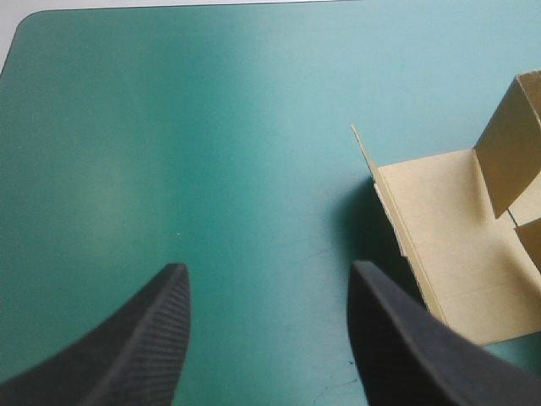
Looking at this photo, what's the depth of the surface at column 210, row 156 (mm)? 421
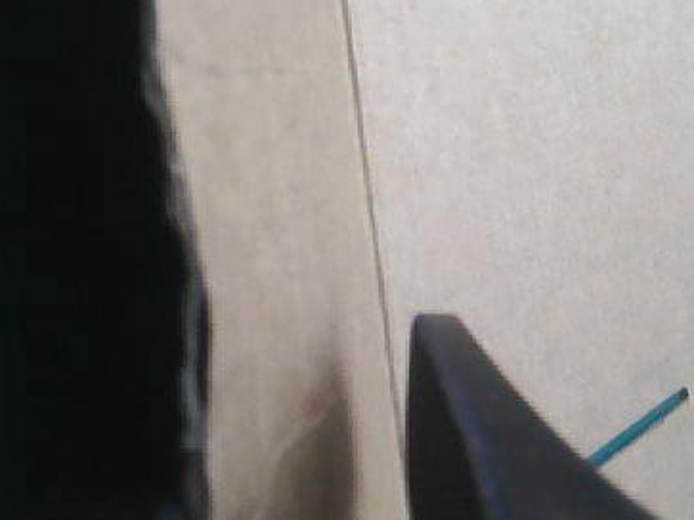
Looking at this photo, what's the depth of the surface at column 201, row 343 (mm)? 84
